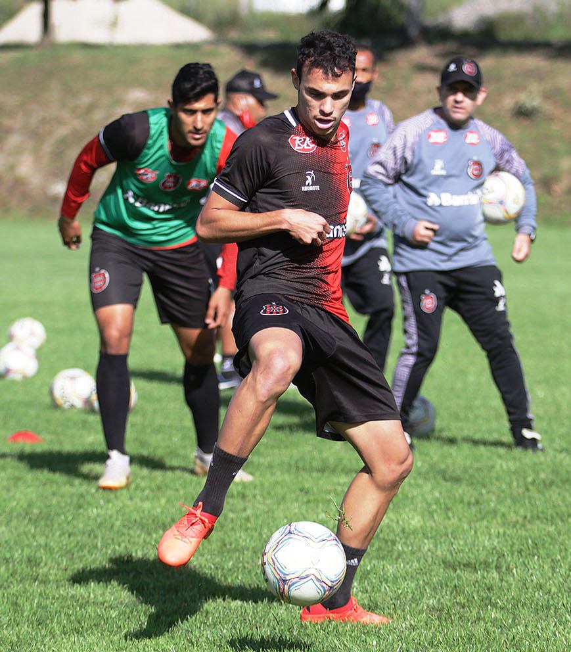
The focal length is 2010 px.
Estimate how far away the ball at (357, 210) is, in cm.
1586.7
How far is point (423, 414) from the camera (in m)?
15.570
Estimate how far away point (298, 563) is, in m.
7.004
